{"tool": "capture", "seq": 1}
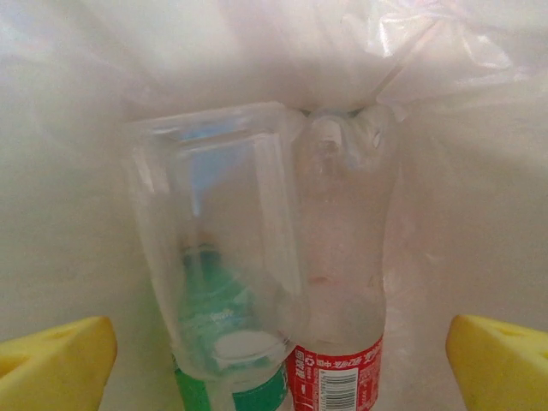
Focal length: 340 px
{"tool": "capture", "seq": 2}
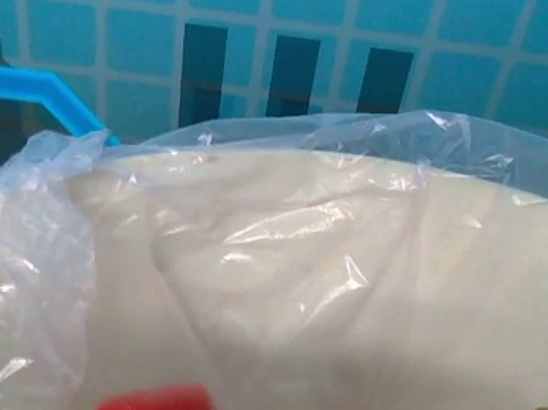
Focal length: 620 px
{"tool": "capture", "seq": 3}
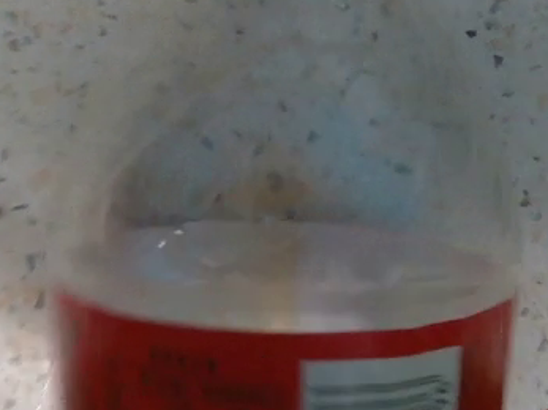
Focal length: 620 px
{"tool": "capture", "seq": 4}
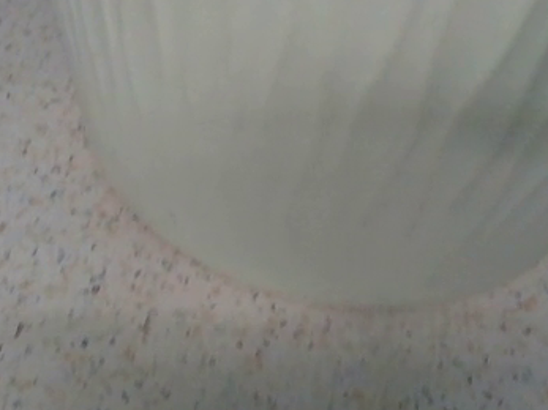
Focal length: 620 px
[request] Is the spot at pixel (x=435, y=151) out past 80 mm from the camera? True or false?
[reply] True
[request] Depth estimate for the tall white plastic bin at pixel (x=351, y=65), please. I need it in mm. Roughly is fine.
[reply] 127
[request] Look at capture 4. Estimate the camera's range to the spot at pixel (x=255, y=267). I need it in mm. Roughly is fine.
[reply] 204
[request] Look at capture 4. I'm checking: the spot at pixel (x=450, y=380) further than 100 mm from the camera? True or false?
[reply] True
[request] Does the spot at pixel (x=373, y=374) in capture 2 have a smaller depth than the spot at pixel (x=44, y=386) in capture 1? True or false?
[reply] False
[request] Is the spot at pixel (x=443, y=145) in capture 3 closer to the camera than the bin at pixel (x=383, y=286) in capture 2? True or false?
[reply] True
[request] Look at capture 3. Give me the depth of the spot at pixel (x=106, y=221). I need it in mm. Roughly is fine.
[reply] 129
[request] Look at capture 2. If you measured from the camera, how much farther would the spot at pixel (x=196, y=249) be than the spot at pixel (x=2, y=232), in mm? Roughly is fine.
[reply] 38
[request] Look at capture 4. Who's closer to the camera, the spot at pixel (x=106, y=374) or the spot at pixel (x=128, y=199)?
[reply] spot at pixel (x=106, y=374)
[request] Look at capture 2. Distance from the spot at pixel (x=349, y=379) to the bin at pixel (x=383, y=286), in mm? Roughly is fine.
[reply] 41
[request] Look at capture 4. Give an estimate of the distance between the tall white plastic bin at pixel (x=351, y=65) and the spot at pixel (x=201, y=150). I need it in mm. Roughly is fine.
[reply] 54
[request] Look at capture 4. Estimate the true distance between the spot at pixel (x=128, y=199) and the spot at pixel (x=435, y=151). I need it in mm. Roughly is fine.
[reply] 117
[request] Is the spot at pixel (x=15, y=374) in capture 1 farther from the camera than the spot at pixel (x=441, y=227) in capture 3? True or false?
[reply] False
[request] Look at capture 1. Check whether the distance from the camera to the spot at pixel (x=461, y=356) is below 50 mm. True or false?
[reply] False
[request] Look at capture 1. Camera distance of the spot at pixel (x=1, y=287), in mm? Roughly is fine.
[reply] 125
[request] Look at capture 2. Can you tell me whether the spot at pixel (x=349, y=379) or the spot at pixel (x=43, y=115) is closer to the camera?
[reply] spot at pixel (x=349, y=379)
